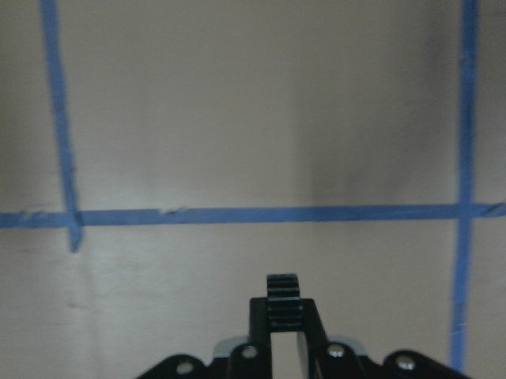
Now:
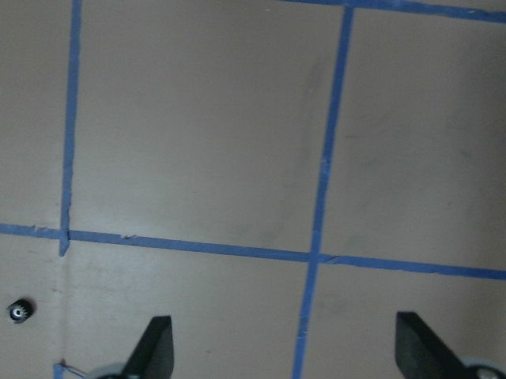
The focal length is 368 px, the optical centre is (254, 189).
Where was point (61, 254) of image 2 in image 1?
[73, 250]
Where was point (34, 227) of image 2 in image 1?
[23, 212]
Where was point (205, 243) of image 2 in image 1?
[295, 207]
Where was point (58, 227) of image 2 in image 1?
[60, 209]
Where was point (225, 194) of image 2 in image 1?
[321, 124]
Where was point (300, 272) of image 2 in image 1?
[445, 234]
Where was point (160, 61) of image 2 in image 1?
out of view
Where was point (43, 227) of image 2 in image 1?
[38, 211]
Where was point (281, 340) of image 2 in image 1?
[421, 339]
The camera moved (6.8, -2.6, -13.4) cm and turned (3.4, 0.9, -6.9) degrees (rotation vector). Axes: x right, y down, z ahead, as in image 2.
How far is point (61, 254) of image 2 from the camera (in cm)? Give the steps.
Match in image 1: (73, 250)
Lens distortion: small
With the camera's turn undone = (73, 250) rotated by (-3.4, -0.9, 6.9) degrees = (56, 250)
Shift in x = 56 - 61 = -5 px, too small to triangulate
Depth ≈ 36.3 cm
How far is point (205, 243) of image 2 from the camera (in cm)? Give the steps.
Match in image 1: (295, 207)
Lens distortion: small
With the camera's turn undone = (295, 207) rotated by (-3.4, -0.9, 6.9) degrees = (286, 233)
Shift in x = 286 - 205 = 81 px
Pixels from centre = 286 - 254 = 32 px
Depth = (focal length · move right - pixels from centre · move ahead) / shift = (368 · 6.8 - 32 · (-13.4)) / 81 = (2502.4 - (-428.8)) / 81 = 2931.2 / 81 = 36.2 cm
